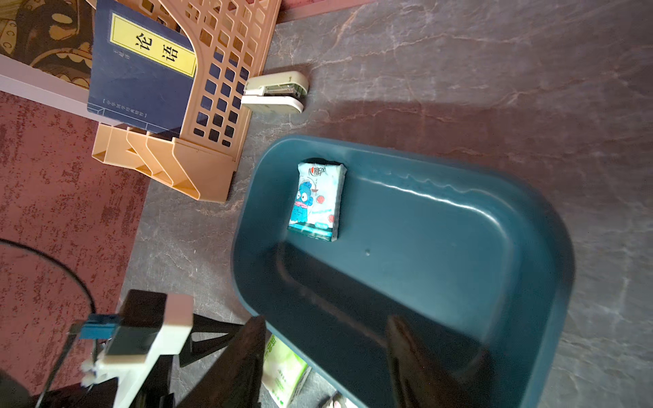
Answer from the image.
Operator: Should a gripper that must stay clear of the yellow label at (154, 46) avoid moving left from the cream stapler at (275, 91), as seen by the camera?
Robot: yes
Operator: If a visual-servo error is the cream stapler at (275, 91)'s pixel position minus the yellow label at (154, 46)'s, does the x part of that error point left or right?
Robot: right
